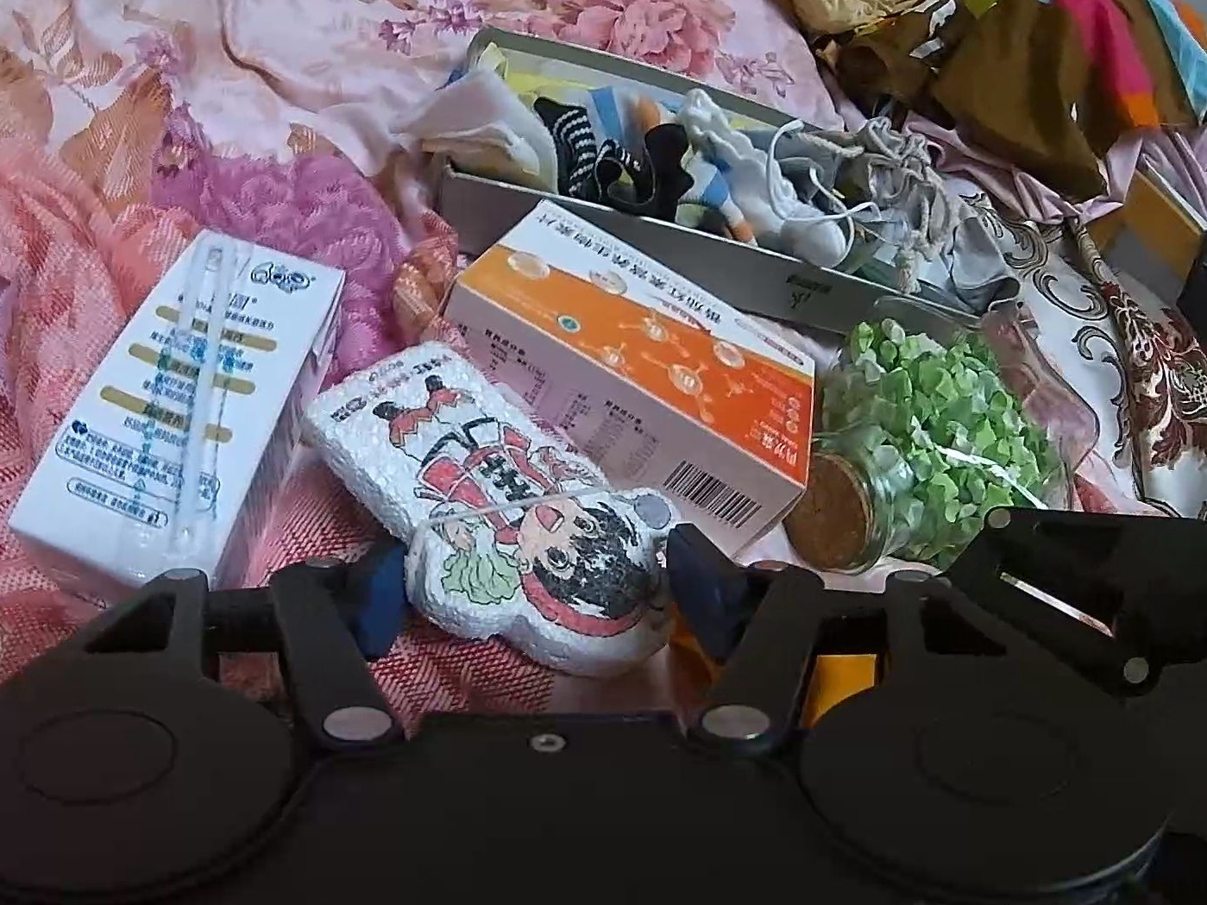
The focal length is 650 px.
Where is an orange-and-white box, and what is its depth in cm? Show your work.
Location: (628, 384)
Edges: (474, 263), (805, 481)
Size in pixels = √((805 - 474)² + (481 - 263)²) = 396 px
Real size ≈ 12.3 cm
Distance from the camera = focal length × real size / size in pixels = 650 × 12.3 / 396 = 20.2 cm
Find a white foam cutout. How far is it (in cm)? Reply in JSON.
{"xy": [533, 487], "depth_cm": 14.4}
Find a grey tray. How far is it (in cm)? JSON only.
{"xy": [628, 220], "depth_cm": 25.0}
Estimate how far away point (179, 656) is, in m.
0.067
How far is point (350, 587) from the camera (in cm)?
10.1
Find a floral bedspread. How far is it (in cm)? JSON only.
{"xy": [110, 151], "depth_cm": 18.0}
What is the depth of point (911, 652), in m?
0.069
